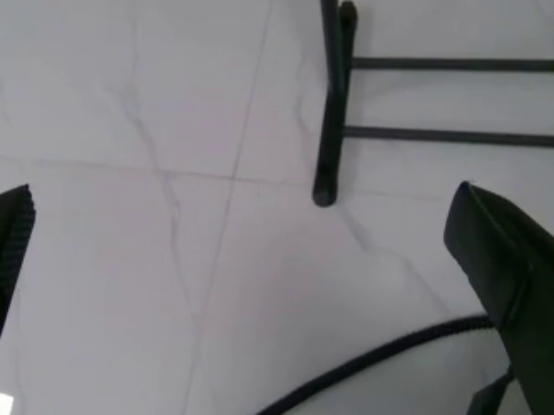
[INFO] sensor-to-point 298,14 distance (millimeters): 1109
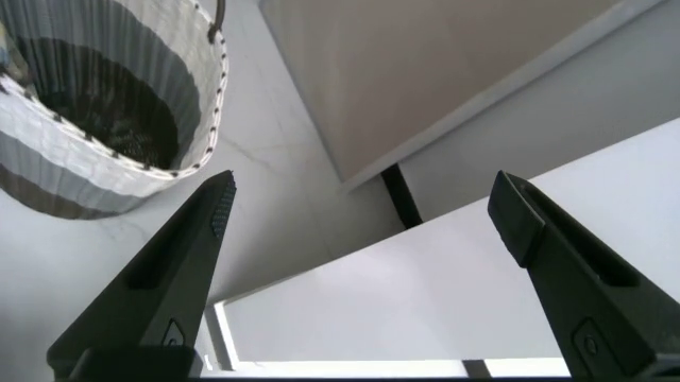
[INFO] sensor-to-point 322,179 distance (millimeters): 1184
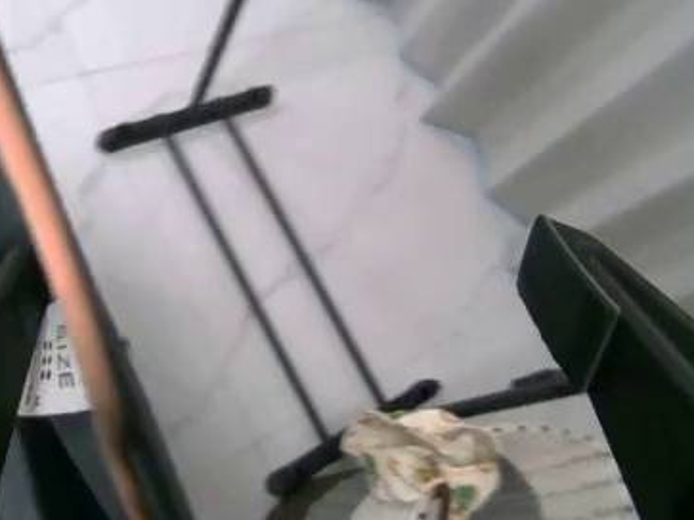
[INFO] sensor-to-point 675,173 distance (millimeters): 1176
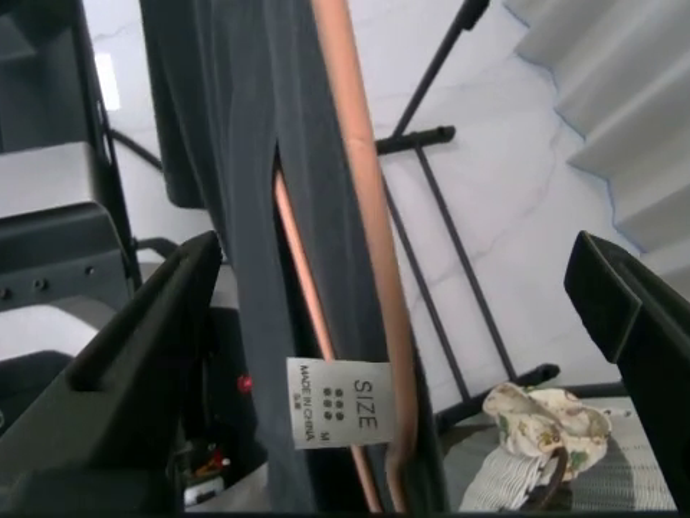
[INFO] sensor-to-point 651,223 distance (millimeters): 1270
